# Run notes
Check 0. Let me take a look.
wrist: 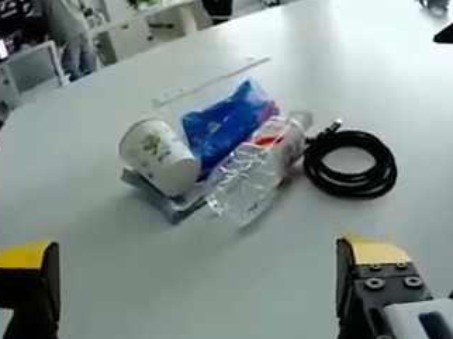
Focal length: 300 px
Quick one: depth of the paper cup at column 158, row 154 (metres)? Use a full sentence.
The paper cup at column 158, row 154 is at a depth of 0.316 m.

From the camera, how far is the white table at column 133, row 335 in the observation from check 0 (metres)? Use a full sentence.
The camera is separated from the white table at column 133, row 335 in the observation from check 0 by 0.214 m.

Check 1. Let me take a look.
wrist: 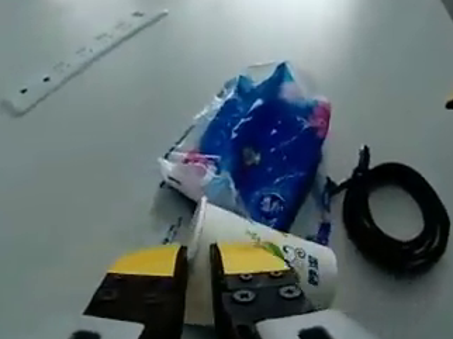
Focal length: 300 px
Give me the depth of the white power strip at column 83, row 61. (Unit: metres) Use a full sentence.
From the lens, the white power strip at column 83, row 61 is about 0.342 m away.

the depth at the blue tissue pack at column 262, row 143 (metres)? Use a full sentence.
As far as I can tell, the blue tissue pack at column 262, row 143 is 0.230 m from the camera.

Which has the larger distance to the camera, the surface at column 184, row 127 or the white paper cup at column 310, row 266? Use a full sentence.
Between the white paper cup at column 310, row 266 and the surface at column 184, row 127, the one that lies farther from the camera is the surface at column 184, row 127.

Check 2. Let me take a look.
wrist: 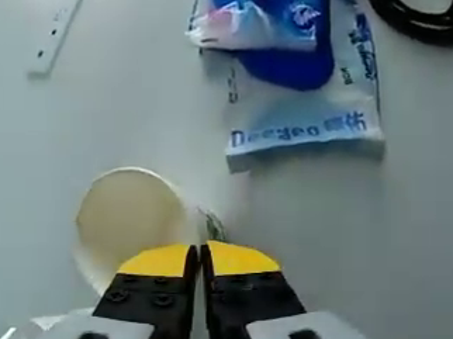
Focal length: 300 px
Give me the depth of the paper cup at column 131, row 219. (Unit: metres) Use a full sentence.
In camera coordinates, the paper cup at column 131, row 219 has a depth of 0.140 m.

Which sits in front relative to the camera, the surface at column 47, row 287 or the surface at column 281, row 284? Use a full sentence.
In the comparison between the surface at column 47, row 287 and the surface at column 281, row 284, the closer to the camera is the surface at column 281, row 284.

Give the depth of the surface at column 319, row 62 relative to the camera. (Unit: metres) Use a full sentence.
Measured from the camera, the surface at column 319, row 62 is 0.192 m away.

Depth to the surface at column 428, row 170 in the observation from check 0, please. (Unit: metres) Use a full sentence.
Along the camera's viewing axis, the surface at column 428, row 170 in the observation from check 0 is 0.282 m out.

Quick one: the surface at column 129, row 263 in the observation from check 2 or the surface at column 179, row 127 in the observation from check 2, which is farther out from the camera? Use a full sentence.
Out of the surface at column 179, row 127 in the observation from check 2 and the surface at column 129, row 263 in the observation from check 2, the one further from the camera is the surface at column 179, row 127 in the observation from check 2.

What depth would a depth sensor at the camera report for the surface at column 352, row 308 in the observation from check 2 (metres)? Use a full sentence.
The z-distance from the camera to the surface at column 352, row 308 in the observation from check 2 is 0.170 m.

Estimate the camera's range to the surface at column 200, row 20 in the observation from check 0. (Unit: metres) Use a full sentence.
The surface at column 200, row 20 in the observation from check 0 sits 3.493 m from the camera.

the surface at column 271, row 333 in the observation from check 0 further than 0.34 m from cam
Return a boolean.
false

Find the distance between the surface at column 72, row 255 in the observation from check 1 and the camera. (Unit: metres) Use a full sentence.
Looking through the camera, the surface at column 72, row 255 in the observation from check 1 is about 0.198 m away.

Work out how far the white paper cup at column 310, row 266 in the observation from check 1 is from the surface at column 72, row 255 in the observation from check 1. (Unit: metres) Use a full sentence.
The actual distance between the white paper cup at column 310, row 266 in the observation from check 1 and the surface at column 72, row 255 in the observation from check 1 is close to 0.166 m.

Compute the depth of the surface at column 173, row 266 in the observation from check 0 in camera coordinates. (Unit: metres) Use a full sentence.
The camera is separated from the surface at column 173, row 266 in the observation from check 0 by 0.270 m.

